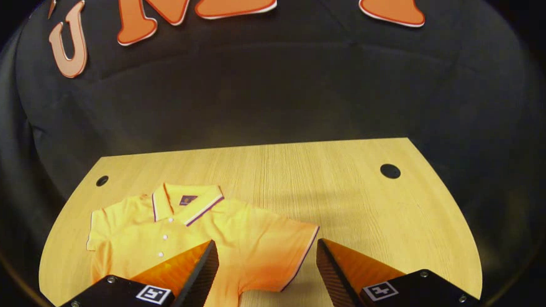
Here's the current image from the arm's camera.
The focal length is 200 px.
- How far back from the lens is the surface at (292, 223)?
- Around 12.8 in.
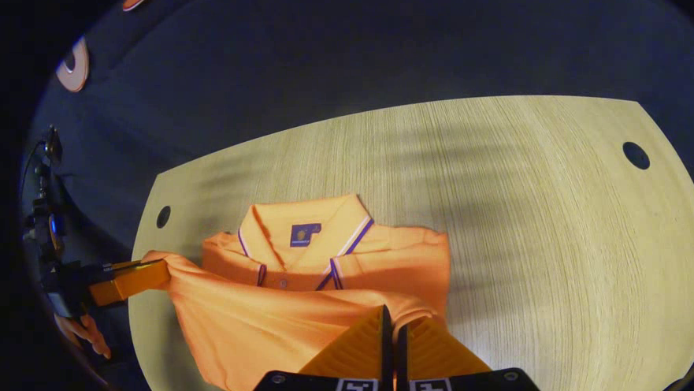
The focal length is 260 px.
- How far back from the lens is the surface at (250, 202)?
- Around 13.5 in.
